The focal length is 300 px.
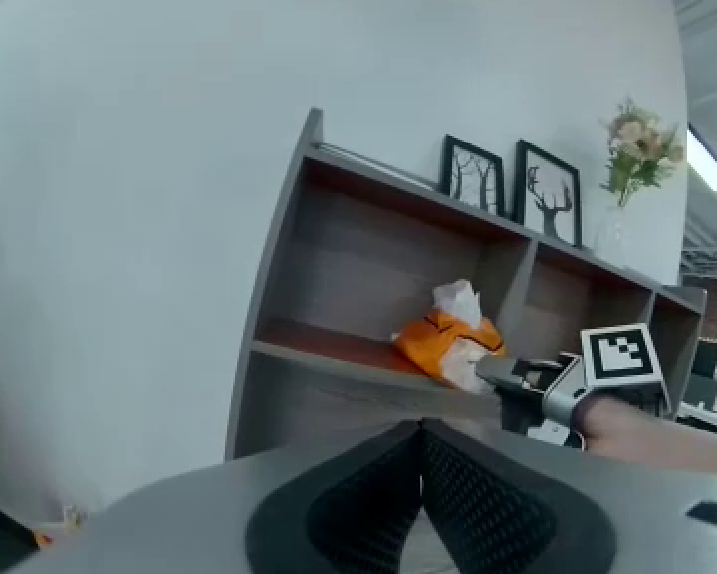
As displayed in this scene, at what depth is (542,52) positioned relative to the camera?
0.471m

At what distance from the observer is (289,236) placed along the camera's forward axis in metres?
0.436

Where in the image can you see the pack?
(447, 339)

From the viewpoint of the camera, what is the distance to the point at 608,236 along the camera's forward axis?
1.412ft

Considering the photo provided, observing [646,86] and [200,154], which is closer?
[200,154]

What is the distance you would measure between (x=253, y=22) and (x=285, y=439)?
719mm

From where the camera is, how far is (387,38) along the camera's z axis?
1.466ft

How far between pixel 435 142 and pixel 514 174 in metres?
0.160

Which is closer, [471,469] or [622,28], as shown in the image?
[471,469]

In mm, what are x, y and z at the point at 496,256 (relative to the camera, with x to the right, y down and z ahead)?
(213, -47, 429)

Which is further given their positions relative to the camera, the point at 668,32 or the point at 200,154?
the point at 668,32

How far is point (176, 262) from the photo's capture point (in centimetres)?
45.1

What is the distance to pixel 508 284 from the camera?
0.389 meters

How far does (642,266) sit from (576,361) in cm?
58.5

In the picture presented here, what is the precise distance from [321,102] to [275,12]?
213 mm

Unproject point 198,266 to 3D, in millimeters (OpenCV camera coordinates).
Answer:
(-248, -29, 454)

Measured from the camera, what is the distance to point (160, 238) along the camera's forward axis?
445 mm

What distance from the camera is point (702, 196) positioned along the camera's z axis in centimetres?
168.7
